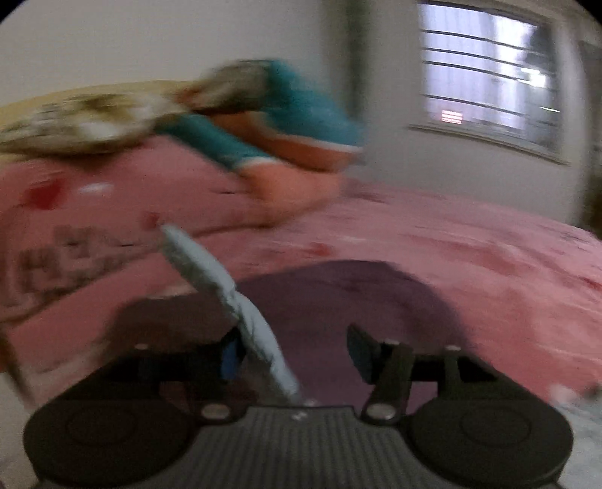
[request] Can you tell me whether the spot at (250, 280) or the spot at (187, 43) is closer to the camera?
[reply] spot at (250, 280)
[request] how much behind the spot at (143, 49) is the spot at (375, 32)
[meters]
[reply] 1.031
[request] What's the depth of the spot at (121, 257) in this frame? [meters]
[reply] 0.398
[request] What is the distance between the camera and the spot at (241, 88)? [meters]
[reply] 0.566
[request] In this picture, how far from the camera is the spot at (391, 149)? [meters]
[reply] 2.196
